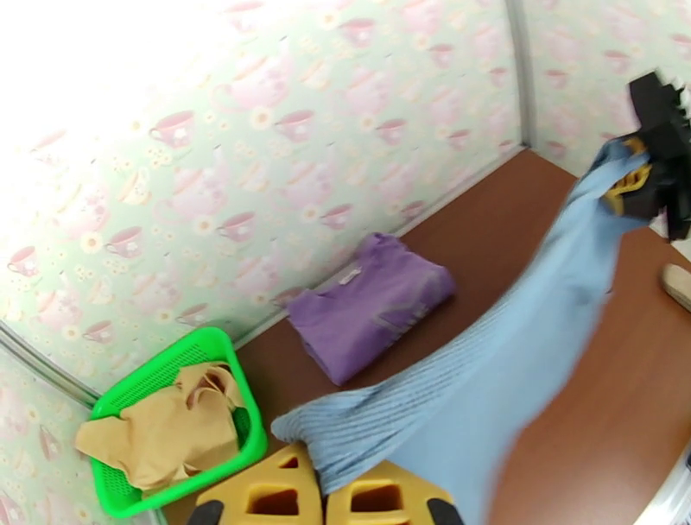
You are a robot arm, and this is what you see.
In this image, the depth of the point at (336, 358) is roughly 55.1 centimetres.
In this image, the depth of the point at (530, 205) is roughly 65.3 centimetres.
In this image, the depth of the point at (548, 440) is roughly 38.8 centimetres.
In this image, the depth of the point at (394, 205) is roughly 71.7 centimetres.
